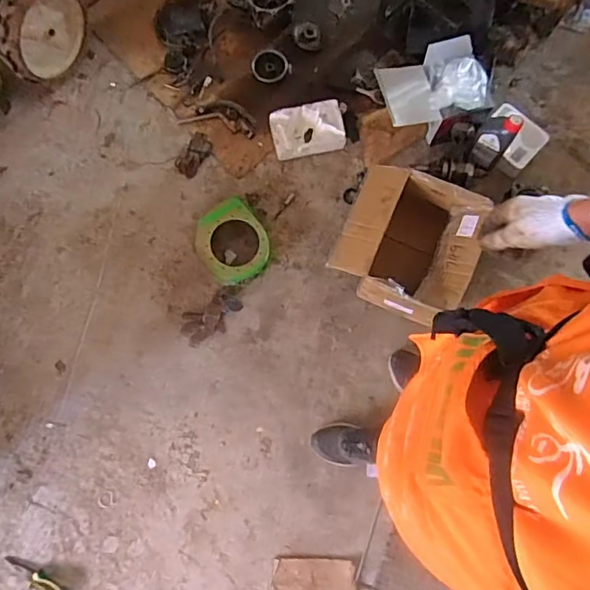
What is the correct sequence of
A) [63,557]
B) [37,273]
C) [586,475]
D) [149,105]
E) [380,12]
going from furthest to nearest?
[380,12], [149,105], [37,273], [63,557], [586,475]

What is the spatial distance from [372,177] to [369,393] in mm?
615

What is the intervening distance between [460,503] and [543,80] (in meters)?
1.81

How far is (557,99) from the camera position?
1.80 m

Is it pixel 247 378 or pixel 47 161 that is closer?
pixel 247 378

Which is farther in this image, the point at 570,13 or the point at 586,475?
the point at 570,13

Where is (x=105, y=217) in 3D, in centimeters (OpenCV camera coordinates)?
(-60.6, -24.7, 159.3)

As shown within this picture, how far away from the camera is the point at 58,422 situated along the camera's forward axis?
1.38 m

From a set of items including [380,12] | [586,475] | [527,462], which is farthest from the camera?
[380,12]

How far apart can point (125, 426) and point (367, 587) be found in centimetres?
75.7

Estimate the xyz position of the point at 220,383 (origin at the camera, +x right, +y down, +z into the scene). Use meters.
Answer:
(-0.211, 0.251, 1.420)

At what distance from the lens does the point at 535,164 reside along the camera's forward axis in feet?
5.51

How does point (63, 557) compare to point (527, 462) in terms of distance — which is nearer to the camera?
point (527, 462)

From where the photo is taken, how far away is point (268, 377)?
1.44 meters

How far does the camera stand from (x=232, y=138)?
170.1cm

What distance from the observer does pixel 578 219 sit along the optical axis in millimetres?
605

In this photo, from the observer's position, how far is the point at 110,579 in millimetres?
1253

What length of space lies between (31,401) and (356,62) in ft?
5.43

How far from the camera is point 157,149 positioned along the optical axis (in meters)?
1.68

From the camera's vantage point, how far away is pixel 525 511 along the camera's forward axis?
0.41 meters

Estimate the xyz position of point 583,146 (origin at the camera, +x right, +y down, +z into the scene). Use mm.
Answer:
(1005, -518, 1737)

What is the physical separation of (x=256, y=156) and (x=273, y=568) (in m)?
1.24

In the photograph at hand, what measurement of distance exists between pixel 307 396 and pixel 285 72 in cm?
114.7
